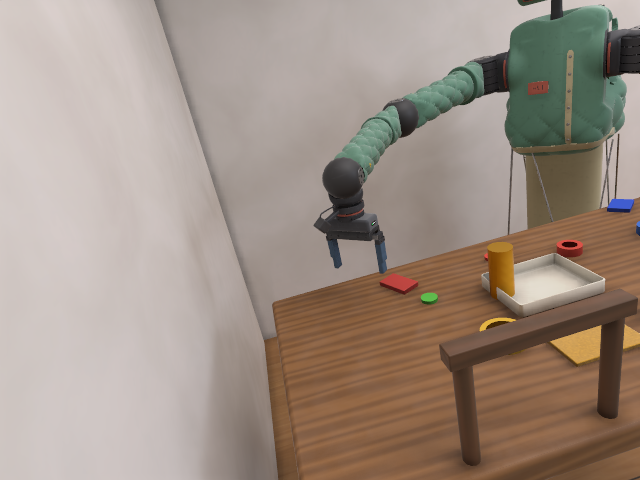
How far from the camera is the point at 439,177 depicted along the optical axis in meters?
2.180

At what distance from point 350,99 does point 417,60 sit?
1.201ft

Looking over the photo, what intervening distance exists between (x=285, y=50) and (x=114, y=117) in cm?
126.1

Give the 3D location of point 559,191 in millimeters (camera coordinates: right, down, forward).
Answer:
(1003, -203, 1730)

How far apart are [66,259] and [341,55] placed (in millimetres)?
1713

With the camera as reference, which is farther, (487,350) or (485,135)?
(485,135)

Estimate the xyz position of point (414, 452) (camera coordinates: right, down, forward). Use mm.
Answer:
(130, 293, 570)

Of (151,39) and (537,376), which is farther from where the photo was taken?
(151,39)

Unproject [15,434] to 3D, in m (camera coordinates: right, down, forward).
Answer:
(-0.233, 0.149, 0.316)

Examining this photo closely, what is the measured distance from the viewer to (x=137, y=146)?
0.859 m

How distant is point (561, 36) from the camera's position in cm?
134.9

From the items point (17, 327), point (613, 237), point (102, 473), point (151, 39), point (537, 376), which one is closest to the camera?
point (17, 327)

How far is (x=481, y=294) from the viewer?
87.9cm

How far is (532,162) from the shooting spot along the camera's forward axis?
5.735 feet

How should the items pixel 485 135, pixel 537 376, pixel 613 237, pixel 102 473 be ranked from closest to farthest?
pixel 102 473 < pixel 537 376 < pixel 613 237 < pixel 485 135

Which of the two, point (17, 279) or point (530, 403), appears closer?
point (17, 279)

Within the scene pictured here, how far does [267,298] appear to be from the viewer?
223.6 cm

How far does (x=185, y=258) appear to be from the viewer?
1.009 metres

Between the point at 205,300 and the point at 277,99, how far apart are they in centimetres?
114.1

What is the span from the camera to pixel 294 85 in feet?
6.215

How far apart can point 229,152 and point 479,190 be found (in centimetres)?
133.7

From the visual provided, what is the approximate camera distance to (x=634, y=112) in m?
2.261

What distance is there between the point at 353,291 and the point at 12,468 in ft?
2.516
